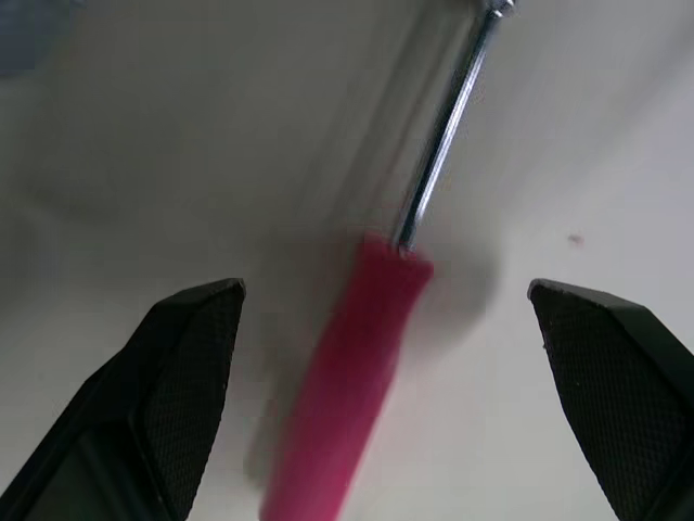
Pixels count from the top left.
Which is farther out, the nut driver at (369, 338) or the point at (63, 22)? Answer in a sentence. Of the nut driver at (369, 338) and the point at (63, 22), the camera is farther from the nut driver at (369, 338).
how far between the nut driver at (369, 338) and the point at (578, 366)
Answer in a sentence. The nut driver at (369, 338) and the point at (578, 366) sit about 0.045 m from each other.
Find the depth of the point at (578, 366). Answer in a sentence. The depth at the point at (578, 366) is 0.082 m.
